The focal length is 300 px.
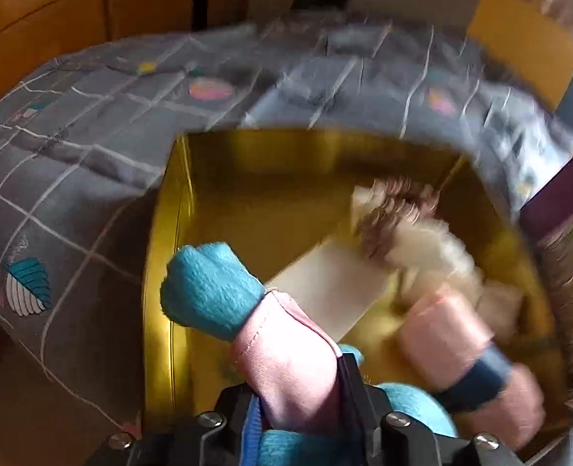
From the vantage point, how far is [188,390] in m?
0.16

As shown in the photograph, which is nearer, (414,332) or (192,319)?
(192,319)

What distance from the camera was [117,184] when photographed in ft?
0.84

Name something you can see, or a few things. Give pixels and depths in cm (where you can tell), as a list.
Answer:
- open gold box [152,299]: 15.2 cm
- dark band [481,380]

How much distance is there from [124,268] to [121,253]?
0.047 feet

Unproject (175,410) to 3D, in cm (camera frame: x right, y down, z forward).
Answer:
(-6.7, 10.0, 14.5)

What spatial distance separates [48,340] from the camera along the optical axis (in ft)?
0.55

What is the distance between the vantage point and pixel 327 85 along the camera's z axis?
39.0cm

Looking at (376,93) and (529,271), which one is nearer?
(529,271)

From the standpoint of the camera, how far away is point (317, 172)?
0.917 feet

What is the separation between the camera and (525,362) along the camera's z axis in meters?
0.17

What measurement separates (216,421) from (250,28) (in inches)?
25.69

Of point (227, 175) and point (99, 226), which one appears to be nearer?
point (99, 226)

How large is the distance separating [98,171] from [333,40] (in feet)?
1.54

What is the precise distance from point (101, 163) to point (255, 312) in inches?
10.58

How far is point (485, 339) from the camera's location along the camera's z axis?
15.6 centimetres

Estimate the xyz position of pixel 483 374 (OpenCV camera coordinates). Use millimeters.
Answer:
(123, 83, 143)

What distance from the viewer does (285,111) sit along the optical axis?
1.132 feet
